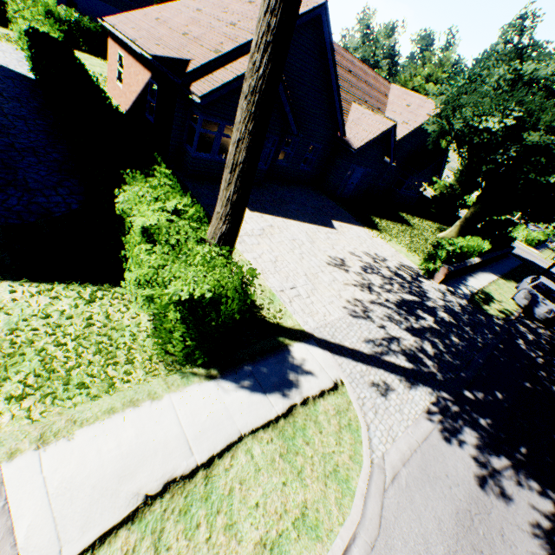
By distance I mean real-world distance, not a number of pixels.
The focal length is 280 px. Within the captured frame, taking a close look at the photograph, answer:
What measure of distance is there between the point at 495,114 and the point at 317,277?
13715 millimetres

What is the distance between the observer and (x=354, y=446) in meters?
5.37

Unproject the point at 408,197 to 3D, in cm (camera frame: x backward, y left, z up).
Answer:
(-2644, -1243, 764)

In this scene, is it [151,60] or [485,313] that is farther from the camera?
[485,313]

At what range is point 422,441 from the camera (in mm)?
6176

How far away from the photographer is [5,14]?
66.9 feet

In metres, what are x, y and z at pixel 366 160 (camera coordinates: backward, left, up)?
(-18.83, -6.03, 7.91)

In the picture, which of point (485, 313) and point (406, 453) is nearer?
point (406, 453)

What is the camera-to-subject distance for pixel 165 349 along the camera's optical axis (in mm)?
5238

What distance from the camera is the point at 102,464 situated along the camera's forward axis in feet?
12.3

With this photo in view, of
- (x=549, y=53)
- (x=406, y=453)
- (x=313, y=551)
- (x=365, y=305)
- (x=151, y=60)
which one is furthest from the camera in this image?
(x=549, y=53)

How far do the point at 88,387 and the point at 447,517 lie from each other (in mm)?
6705

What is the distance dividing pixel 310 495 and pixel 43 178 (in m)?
10.5

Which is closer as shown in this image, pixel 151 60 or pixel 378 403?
pixel 378 403

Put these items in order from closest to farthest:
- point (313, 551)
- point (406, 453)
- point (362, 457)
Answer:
point (313, 551) → point (362, 457) → point (406, 453)

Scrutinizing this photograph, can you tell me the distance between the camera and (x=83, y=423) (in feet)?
13.2

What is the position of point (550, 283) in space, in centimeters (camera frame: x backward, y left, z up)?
(-1655, -1626, -34)

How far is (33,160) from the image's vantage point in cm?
865

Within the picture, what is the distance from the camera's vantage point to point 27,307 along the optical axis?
5082mm

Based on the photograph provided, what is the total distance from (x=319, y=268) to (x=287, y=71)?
9.48m

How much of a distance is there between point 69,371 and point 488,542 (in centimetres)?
793

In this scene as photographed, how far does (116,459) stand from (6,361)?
7.64ft

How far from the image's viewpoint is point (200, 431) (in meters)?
4.52
